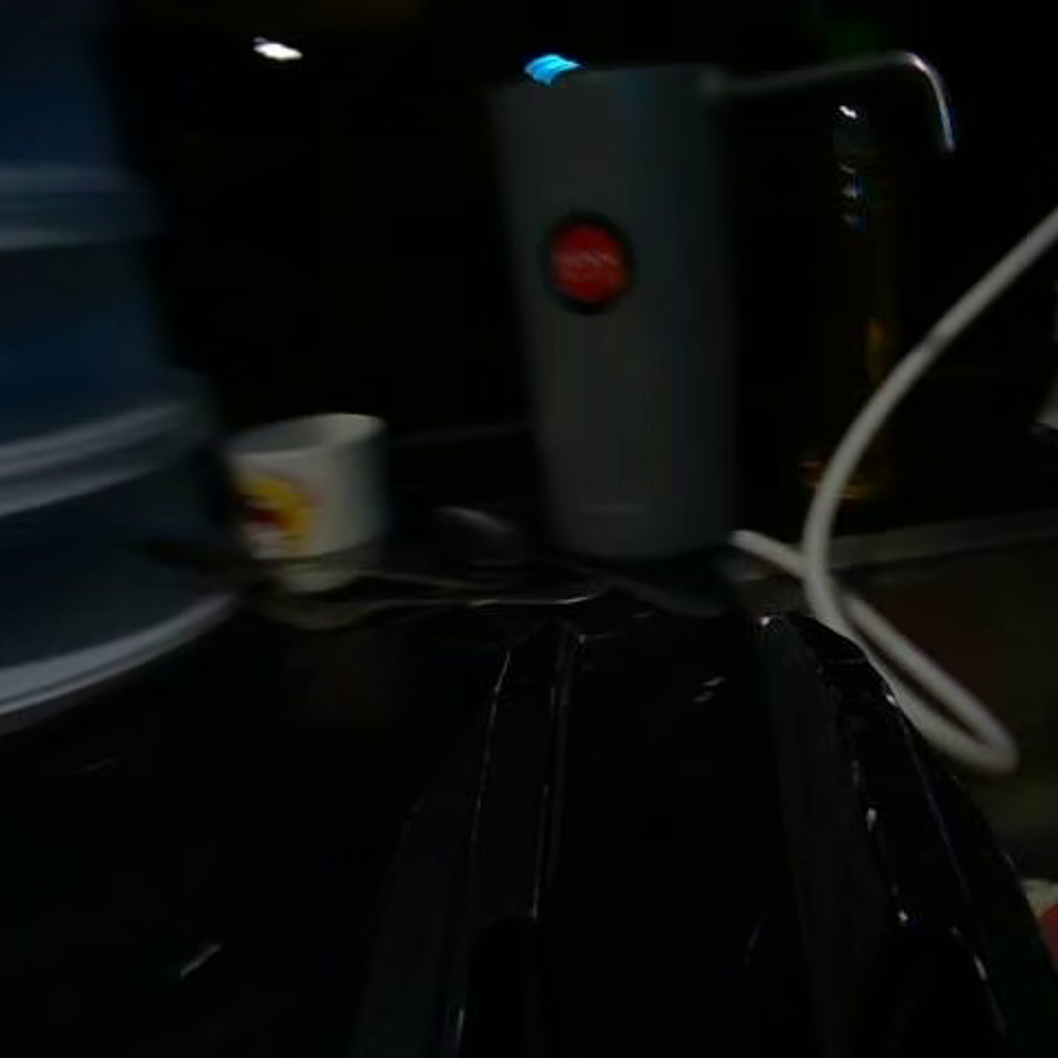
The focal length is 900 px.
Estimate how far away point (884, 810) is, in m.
0.073
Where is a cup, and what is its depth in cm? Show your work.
Location: (307, 474)
Edges: (240, 505), (385, 501)
Size in the image = √((385 - 240)² + (505 - 501)²) = 145 px
True size ≈ 7.3 cm
Depth = focal length · true size / size in the image = 900 · 7.3 / 145 = 45.3 cm
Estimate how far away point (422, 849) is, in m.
0.071
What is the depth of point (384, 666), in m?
0.402
